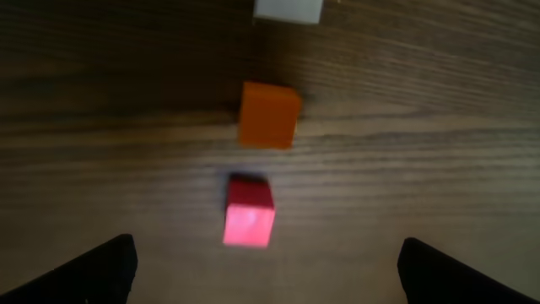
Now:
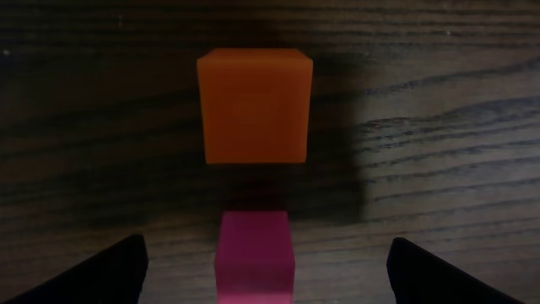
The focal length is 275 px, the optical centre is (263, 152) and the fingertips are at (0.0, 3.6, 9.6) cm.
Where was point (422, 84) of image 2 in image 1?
[356, 117]
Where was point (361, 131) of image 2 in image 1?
[320, 139]
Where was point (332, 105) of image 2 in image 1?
[305, 122]
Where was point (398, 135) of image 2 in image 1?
[341, 145]
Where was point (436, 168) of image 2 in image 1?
[360, 168]
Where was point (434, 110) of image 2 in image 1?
[362, 133]
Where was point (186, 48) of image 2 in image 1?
[232, 78]
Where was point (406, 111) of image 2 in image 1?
[346, 131]
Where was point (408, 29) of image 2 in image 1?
[351, 87]
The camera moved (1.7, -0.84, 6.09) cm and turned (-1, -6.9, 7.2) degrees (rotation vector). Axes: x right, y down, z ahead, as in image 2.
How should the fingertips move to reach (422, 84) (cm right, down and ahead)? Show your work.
Match in image 1: (356, 117)
Lens distortion: small
Corrected for the turn = (356, 117) rotated by (1, 6.9, -7.2) degrees = (389, 96)
Disparity in x = 389 - 422 = -33 px
Pixels from centre = 389 - 263 = 126 px
Depth = (focal length * move right - pixels from centre * move ahead) / disparity = (275 * 1.7 - 126 * 6.09) / (-33) = (467.5 - 767.34) / (-33) = -299.84 / (-33) = 9.1 cm
Right of the camera = (x - centre x) * depth / focal length = (422 - 263) * 9.1 / 275 = 5.3 cm
Down from the camera = (y - centre y) * depth / focal length = (84 - 152) * 9.1 / 275 = -2.3 cm
From the fingertips = (right, down, depth) - fingertips = (5.3, -2.3, 9.1) - (0.0, 3.6, 9.6) = (5.3, -5.9, -0.5) cm
Would the fingertips close on that exact spot? no
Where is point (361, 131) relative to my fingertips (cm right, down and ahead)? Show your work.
Match in image 1: (320, 139)
Lens distortion: small
Corrected for the turn = (320, 139) rotated by (1, 6.9, -7.2) degrees = (353, 124)
Disparity in x = 353 - 361 = -8 px, too small to triangulate
Depth: about 9.6 cm
Right of the camera = (x - centre x) * depth / focal length = (361 - 263) * 9.6 / 275 = 3.4 cm
Down from the camera = (y - centre y) * depth / focal length = (131 - 152) * 9.6 / 275 = -0.7 cm
From the fingertips = (right, down, depth) - fingertips = (3.4, -0.7, 9.6) - (0.0, 3.6, 9.6) = (3.4, -4.3, 0.0) cm
Would the fingertips close on that exact spot? no
